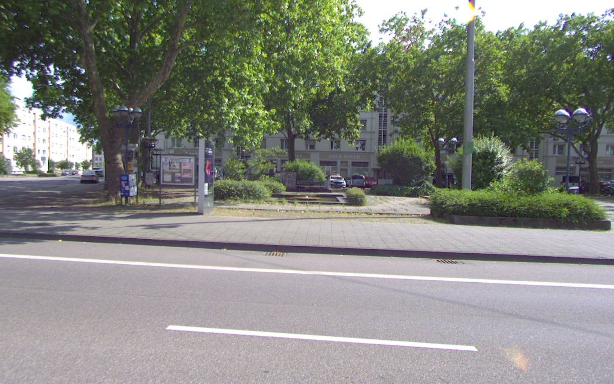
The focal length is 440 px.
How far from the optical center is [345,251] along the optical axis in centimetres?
946

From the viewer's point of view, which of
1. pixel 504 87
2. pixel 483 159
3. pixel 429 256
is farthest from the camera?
pixel 504 87

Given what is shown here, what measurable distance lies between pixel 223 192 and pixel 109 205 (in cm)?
504

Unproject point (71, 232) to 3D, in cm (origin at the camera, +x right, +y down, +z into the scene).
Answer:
(-560, 93, 989)

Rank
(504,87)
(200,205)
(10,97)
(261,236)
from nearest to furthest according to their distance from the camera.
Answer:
(261,236) → (200,205) → (504,87) → (10,97)

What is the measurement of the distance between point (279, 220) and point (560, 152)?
65.1 meters

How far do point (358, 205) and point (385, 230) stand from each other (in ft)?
25.9

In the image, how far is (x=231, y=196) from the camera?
64.1 ft

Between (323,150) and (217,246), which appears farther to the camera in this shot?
(323,150)

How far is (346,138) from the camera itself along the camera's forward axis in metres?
55.4

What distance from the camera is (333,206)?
18.2 meters

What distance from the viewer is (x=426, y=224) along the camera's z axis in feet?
43.5

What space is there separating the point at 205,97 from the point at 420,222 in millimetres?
15592

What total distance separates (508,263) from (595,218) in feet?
23.7

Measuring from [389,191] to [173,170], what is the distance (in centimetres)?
1713

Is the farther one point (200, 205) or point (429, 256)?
point (200, 205)

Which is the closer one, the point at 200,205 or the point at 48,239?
the point at 48,239

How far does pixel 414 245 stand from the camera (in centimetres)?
985

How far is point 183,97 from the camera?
2483 cm

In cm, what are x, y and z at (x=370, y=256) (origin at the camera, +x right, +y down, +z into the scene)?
(127, 126, 902)

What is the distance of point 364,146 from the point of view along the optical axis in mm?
67369

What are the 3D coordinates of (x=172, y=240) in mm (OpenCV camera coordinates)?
(-3049, 1053, 9593)

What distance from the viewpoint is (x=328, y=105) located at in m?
51.5
